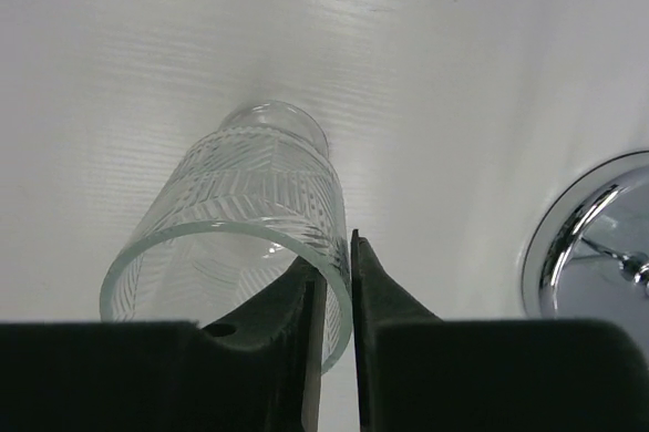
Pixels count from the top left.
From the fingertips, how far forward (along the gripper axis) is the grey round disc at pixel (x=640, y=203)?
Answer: Around 7.0 cm to go.
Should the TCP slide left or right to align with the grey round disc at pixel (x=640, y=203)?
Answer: Right, judging by the image.
